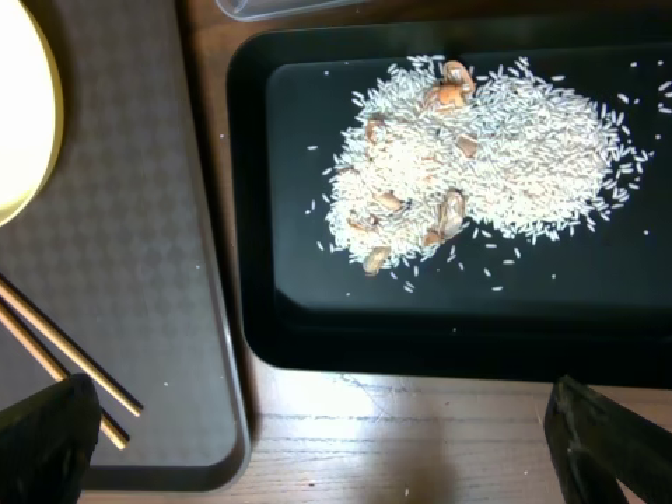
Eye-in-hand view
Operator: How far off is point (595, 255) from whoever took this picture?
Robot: about 0.268 metres
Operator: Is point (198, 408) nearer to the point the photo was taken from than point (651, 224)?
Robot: no
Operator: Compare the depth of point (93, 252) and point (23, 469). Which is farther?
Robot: point (93, 252)
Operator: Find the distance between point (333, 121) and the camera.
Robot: about 0.269 metres
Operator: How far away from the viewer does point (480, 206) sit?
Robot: about 0.268 metres
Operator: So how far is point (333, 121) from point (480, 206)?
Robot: about 0.100 metres
